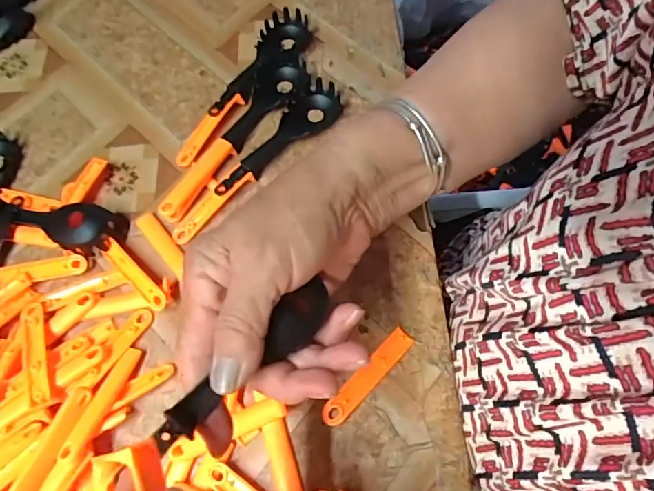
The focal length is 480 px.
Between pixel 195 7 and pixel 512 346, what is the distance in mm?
413

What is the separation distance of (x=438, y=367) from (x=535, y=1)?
0.791ft

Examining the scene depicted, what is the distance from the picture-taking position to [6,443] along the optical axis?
29.3 centimetres

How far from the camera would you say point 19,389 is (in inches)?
12.12

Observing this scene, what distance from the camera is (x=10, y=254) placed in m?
0.365

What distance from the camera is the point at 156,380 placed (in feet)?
1.037

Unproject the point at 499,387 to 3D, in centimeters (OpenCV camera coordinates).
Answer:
(9.4, 7.8, 26.5)

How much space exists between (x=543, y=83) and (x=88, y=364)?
33.6 centimetres

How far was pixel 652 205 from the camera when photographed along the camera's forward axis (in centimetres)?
17.9

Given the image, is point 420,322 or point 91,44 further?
point 91,44

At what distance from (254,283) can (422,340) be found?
0.505ft

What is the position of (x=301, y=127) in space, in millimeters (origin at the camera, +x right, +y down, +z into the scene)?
(-21, -96, 390)

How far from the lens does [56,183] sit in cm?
38.7

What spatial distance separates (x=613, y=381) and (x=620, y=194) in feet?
0.249

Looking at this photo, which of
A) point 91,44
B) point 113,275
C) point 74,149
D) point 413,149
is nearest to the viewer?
point 413,149

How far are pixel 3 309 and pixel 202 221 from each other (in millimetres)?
148

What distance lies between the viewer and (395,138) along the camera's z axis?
0.258 meters

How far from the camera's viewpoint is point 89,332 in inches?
13.15

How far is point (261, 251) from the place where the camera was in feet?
0.691

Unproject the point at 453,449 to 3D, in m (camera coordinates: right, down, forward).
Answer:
(0.077, 0.124, 0.294)

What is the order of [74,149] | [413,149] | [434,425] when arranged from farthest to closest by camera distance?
[74,149]
[434,425]
[413,149]

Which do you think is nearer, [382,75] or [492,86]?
[492,86]
